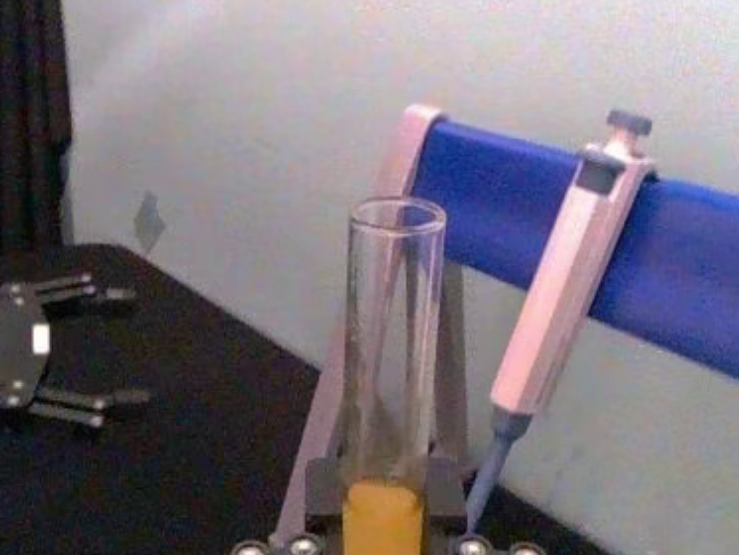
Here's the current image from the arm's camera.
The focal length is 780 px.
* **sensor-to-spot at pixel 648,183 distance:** 34.0 centimeters
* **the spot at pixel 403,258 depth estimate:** 12.5 centimeters
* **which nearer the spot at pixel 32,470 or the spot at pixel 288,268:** The spot at pixel 32,470
